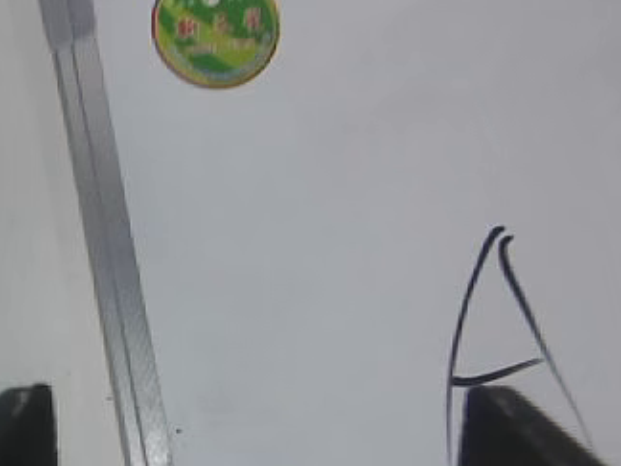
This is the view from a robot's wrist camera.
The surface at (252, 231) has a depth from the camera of 15.5 inches.
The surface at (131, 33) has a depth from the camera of 15.4 inches.
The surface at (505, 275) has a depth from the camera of 16.4 inches.
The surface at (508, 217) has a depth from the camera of 16.5 inches.
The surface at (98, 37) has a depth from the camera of 15.3 inches.
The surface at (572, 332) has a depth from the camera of 16.5 inches.
